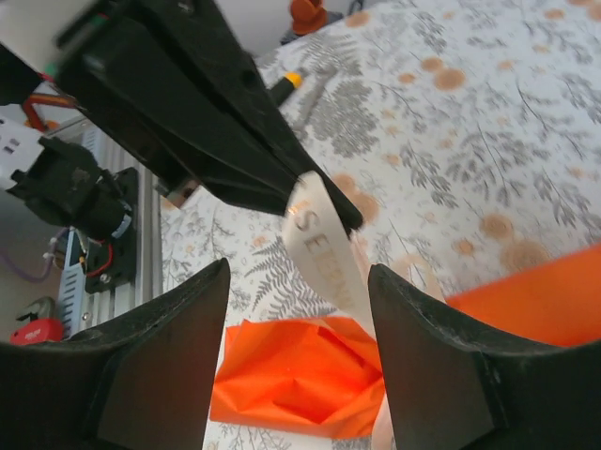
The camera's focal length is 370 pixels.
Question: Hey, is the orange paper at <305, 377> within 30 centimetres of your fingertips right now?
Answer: yes

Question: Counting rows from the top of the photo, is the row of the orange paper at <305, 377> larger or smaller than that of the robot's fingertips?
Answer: larger

